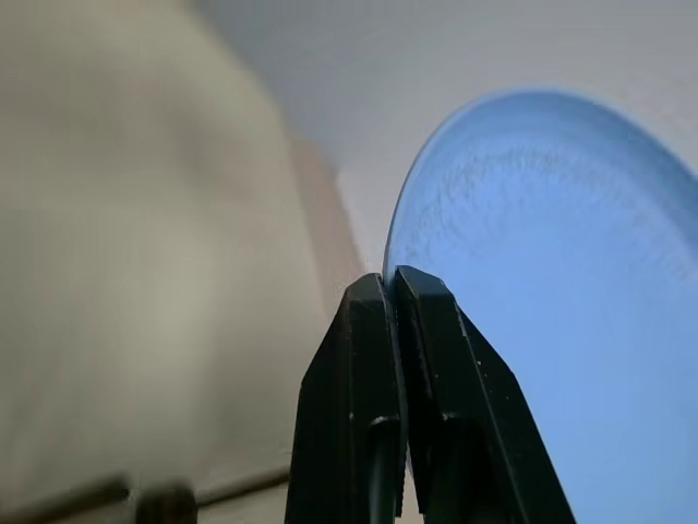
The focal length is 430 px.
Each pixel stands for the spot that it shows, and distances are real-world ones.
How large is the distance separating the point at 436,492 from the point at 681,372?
5.90 inches

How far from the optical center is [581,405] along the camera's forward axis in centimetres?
14.2

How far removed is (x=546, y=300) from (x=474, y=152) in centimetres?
5.8

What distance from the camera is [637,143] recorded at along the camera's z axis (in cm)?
17.1

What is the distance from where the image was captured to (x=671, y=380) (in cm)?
16.0

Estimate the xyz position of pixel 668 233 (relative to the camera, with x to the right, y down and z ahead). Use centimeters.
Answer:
(13.6, -1.2, 17.9)

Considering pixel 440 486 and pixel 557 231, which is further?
pixel 557 231

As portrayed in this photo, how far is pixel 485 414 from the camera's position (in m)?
0.062

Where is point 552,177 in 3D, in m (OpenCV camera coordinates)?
(0.079, -0.032, 0.161)

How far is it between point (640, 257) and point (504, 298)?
0.075 metres

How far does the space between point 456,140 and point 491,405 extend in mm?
96

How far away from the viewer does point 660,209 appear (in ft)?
0.582

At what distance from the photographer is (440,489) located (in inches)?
2.56

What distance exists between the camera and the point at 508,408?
6.3cm

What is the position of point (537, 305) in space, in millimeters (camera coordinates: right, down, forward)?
(67, 15, 148)

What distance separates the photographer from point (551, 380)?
0.140m

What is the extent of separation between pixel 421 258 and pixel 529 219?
0.170ft

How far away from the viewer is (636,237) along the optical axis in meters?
0.175

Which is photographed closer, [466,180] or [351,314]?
[351,314]

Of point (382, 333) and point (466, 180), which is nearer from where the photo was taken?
point (382, 333)
